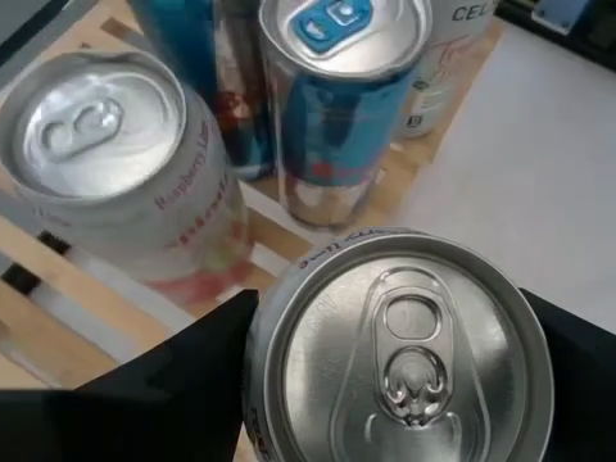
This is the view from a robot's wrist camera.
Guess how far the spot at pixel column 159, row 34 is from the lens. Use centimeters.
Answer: The spot at pixel column 159, row 34 sits about 14.2 cm away.
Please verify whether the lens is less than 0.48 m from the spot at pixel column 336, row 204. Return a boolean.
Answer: True
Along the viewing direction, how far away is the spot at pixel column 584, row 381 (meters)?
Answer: Looks like 0.066 m.
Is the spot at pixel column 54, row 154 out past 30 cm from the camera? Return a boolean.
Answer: False
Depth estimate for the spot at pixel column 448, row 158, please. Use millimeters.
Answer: The camera is 450 mm from the spot at pixel column 448, row 158.
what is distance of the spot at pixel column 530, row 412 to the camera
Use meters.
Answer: Estimated at 0.074 m.
